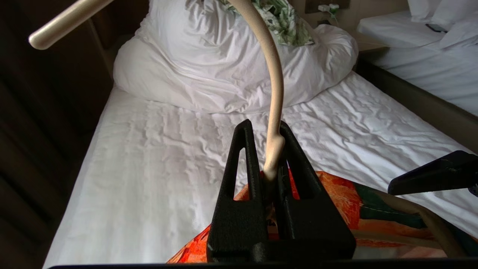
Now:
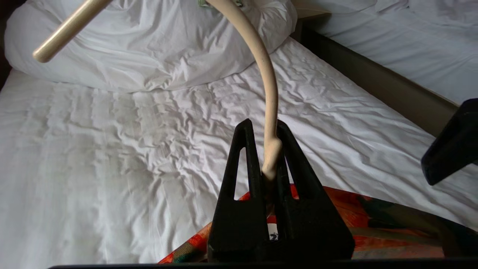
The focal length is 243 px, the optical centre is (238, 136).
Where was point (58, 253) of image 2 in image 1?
[167, 241]
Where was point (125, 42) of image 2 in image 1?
[214, 72]
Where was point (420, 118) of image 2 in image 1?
out of view
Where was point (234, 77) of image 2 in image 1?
[302, 105]
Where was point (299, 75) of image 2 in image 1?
[364, 108]
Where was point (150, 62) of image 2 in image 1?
[232, 88]
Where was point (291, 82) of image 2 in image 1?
[357, 113]
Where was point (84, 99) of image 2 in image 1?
[173, 116]
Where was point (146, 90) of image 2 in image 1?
[225, 112]
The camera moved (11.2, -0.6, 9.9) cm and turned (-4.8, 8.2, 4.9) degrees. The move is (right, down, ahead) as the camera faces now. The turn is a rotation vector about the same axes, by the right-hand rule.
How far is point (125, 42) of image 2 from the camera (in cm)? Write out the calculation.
Match in image 1: (214, 72)
Lens distortion: small
With the camera's turn undone = (214, 72) rotated by (4.8, -8.2, -4.9) degrees = (170, 52)
Shift in x = 170 − 125 = 45 px
Pixels from centre = 170 − 238 = -68 px
Depth = (focal length × move right − pixels from centre × move ahead) / shift = (243 × 11.2 − (-68) × 9.9) / 45 = (2721.6 − (-673.2)) / 45 = 3394.8 / 45 = 75.4 cm
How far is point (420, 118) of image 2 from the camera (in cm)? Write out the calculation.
Match in image 1: out of view, so can't triangulate
Estimated depth ≈ 126.5 cm
